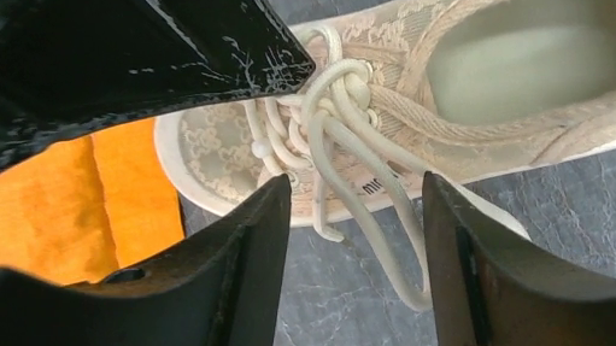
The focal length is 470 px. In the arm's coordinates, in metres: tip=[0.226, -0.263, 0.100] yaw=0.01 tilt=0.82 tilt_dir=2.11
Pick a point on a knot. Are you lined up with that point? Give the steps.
Knot: at (345, 91)
Spot straight below the gripper: (375, 174)
Error right in the image ≈ -0.007 m
Error up in the image ≈ 0.028 m
Image right, in the arm's axes = (cos(yaw), sin(yaw)) = (cos(0.01), sin(0.01)) = (1.000, 0.010)
Image up, in the arm's axes = (-sin(yaw), cos(yaw)) = (-0.010, 1.000)
Move = error right × image right + error up × image up = -0.007 × (1.000, 0.010) + 0.028 × (-0.010, 1.000) = (-0.007, 0.028) m
Goal = tip + move = (0.226, -0.263) + (-0.007, 0.028) = (0.219, -0.235) m
Distance to move = √((-0.007)² + 0.028²) = 0.029 m
Lined up (within 0.02 m)? 0.029 ≥ 0.02, so no
